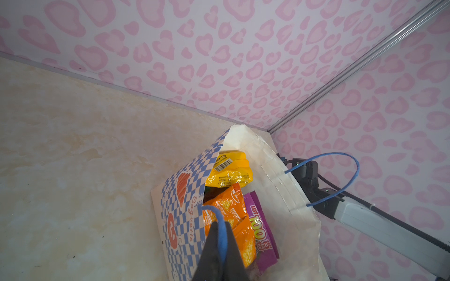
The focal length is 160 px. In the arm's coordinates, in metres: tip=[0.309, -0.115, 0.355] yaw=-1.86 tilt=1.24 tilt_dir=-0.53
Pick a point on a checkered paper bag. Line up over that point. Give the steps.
Checkered paper bag: pixel (180, 190)
Where the gripper would land: (117, 266)
Offset right in the image ≈ 0.030 m
Offset up in the image ≈ 0.085 m
Image right, in the arm's axes = (cos(yaw), sin(yaw)) = (cos(-1.86), sin(-1.86)) = (-0.285, -0.958)
Image up, in the arm's axes = (-sin(yaw), cos(yaw)) = (0.958, -0.285)
Move = offset right * image right + offset up * image up = 0.030 * (-0.285, -0.958) + 0.085 * (0.958, -0.285) = (0.073, -0.053) m
Goal = tip + move = (0.309, -0.115) + (0.073, -0.053) = (0.382, -0.168) m
Distance to move = sqrt(0.073^2 + (-0.053)^2) = 0.090 m
Lined up to begin with (within 0.02 m)? 0.090 >= 0.02, so no
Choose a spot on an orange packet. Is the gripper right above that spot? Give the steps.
Orange packet: pixel (234, 211)
Where the gripper would land: (117, 266)
Offset right in the image ≈ 0.135 m
Offset up in the image ≈ 0.069 m
Image right, in the arm's axes = (cos(yaw), sin(yaw)) = (cos(-1.86), sin(-1.86)) = (-0.285, -0.958)
Image up, in the arm's axes = (-sin(yaw), cos(yaw)) = (0.958, -0.285)
Move = offset right * image right + offset up * image up = 0.135 * (-0.285, -0.958) + 0.069 * (0.958, -0.285) = (0.028, -0.149) m
Goal = tip + move = (0.309, -0.115) + (0.028, -0.149) = (0.337, -0.264) m
Distance to move = sqrt(0.028^2 + (-0.149)^2) = 0.152 m
Lined up (within 0.02 m)? 0.152 >= 0.02, so no
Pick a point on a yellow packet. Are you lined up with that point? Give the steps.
Yellow packet: pixel (231, 175)
Where the gripper would land: (117, 266)
Offset right in the image ≈ 0.132 m
Offset up in the image ≈ 0.135 m
Image right, in the arm's axes = (cos(yaw), sin(yaw)) = (cos(-1.86), sin(-1.86)) = (-0.285, -0.958)
Image up, in the arm's axes = (-sin(yaw), cos(yaw)) = (0.958, -0.285)
Move = offset right * image right + offset up * image up = 0.132 * (-0.285, -0.958) + 0.135 * (0.958, -0.285) = (0.092, -0.165) m
Goal = tip + move = (0.309, -0.115) + (0.092, -0.165) = (0.401, -0.280) m
Distance to move = sqrt(0.092^2 + (-0.165)^2) = 0.189 m
Lined up (within 0.02 m)? 0.189 >= 0.02, so no
